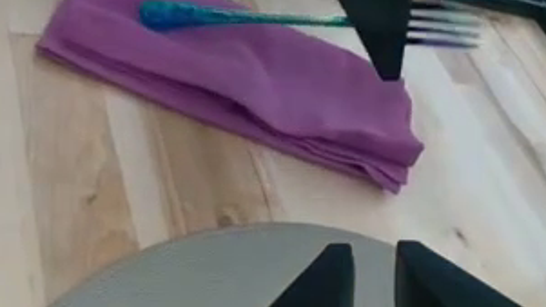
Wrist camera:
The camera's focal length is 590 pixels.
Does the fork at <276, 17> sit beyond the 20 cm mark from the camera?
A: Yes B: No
A
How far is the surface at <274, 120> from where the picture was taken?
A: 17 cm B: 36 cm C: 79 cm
B
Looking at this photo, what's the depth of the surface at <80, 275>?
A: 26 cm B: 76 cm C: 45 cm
A
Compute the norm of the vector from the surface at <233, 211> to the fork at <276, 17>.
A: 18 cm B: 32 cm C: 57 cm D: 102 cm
A
